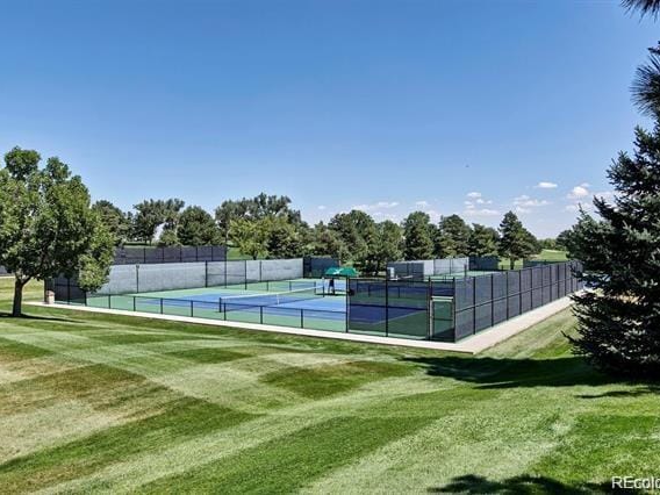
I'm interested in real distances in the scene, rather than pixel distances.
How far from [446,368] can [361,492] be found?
1174 cm

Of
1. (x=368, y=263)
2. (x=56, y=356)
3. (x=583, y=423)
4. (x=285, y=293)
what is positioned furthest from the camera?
(x=368, y=263)

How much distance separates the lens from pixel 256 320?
1150 inches

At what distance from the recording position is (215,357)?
16.6 m

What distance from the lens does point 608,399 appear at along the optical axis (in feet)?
32.1

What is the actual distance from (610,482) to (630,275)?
27.3 feet

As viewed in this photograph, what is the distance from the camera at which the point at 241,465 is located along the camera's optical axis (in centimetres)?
797

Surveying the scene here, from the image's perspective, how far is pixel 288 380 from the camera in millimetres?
14528

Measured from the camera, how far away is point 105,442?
10.00 metres

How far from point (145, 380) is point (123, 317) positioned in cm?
1777

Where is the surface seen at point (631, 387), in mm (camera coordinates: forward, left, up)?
(11470, -6547, -3041)

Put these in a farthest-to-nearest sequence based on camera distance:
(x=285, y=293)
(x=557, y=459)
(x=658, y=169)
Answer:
(x=285, y=293) → (x=658, y=169) → (x=557, y=459)

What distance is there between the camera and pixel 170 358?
16.2m

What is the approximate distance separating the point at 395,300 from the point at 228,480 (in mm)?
26904

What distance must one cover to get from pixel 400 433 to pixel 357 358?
33.6ft

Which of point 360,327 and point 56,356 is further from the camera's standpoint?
point 360,327

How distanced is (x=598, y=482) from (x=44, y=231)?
83.9 ft

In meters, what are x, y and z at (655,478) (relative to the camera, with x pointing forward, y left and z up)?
(5.77, -3.56, -2.52)

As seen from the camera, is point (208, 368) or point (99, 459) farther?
point (208, 368)

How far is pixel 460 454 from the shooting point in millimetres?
7214

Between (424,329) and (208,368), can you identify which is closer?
(208,368)

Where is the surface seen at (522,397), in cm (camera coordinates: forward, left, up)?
(1050, -382, -299)

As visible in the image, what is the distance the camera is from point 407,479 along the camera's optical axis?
21.6 ft
